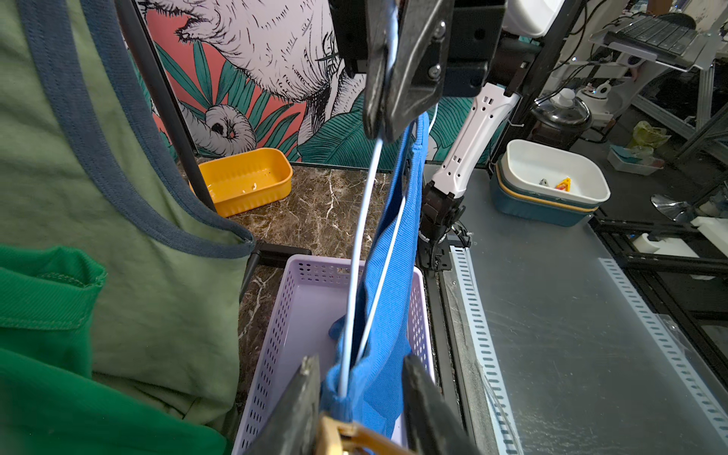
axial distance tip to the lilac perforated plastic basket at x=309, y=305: 0.322 meters.
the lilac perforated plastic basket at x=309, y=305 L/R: Left.
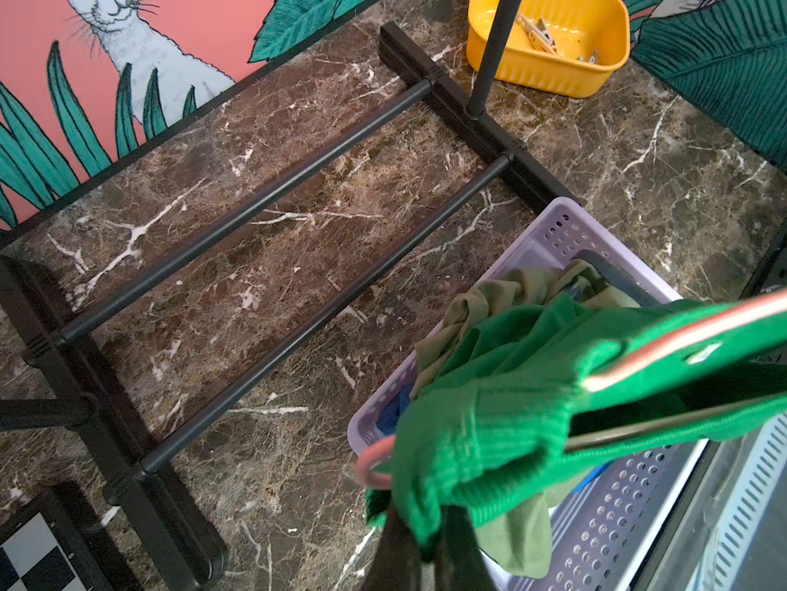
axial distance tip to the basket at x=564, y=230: 0.327 meters.
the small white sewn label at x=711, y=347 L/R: Right.
